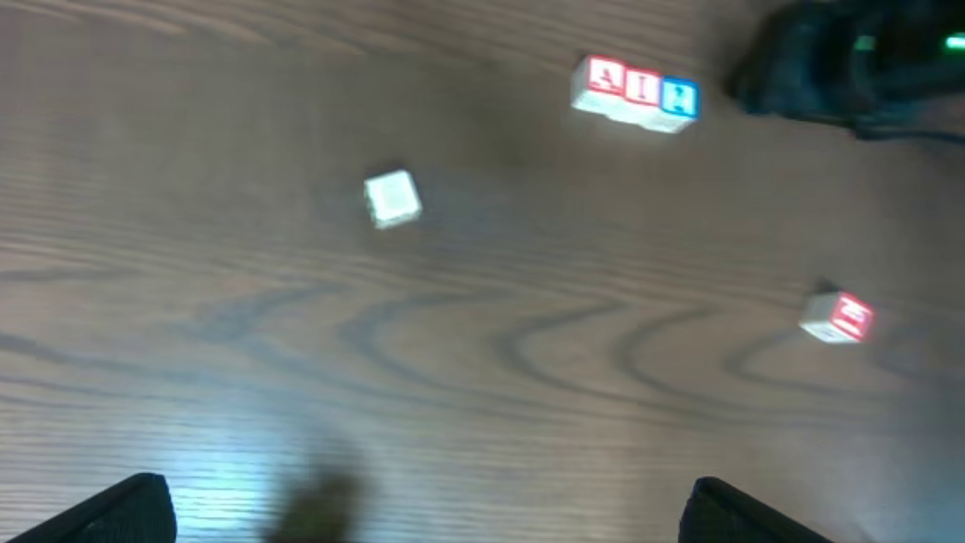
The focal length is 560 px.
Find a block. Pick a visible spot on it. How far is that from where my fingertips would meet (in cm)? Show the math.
Where the fingertips would meet: at (417, 504), depth ≈ 9.5 cm
Block: at (837, 316), depth ≈ 43.2 cm
Ahead = object depth - fingertip depth = 43.2 - 9.5 = 33.7 cm
Right of the fingertips ≈ 32.8 cm
Down from the fingertips ≈ -2.7 cm
Total distance = sqrt(ahead^2 + right^2 + down^2) = sqrt(33.7^2 + 32.8^2 + (-2.7)^2) = 47.1 cm
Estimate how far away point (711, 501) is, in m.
0.09
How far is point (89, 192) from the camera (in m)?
0.39
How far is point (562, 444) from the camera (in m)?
0.42
